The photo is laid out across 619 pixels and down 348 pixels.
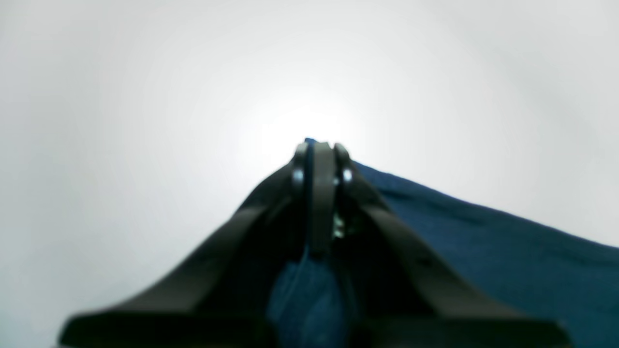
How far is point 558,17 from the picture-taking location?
0.196m

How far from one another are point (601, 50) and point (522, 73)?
76 mm

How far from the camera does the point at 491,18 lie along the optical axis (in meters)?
0.187

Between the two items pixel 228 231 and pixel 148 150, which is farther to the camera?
pixel 148 150

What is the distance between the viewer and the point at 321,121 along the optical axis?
15.3 centimetres

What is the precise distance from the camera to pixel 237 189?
5.35 inches

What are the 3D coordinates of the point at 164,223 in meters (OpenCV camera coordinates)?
(-0.073, 0.022, 0.127)

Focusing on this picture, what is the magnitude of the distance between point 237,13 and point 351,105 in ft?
0.329

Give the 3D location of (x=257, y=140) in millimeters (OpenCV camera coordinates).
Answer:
(-32, -20, 146)

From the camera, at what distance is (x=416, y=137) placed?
0.502ft

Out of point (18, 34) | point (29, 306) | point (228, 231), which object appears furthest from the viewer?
point (18, 34)

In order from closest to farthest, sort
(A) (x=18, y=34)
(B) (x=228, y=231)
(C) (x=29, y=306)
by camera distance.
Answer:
(B) (x=228, y=231) → (C) (x=29, y=306) → (A) (x=18, y=34)

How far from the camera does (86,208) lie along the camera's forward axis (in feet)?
0.420

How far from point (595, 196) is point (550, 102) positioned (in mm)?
63

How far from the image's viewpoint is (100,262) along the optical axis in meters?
0.120

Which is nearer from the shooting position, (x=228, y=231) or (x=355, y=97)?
(x=228, y=231)

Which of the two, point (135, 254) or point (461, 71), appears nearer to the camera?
point (135, 254)

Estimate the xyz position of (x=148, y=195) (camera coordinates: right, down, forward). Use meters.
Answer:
(-0.084, 0.009, 0.131)

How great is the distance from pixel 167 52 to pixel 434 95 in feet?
0.550

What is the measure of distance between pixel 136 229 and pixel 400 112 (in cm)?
15.5

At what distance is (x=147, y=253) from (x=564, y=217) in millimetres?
216

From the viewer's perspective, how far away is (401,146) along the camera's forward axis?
0.151 meters

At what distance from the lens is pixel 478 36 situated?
0.181m
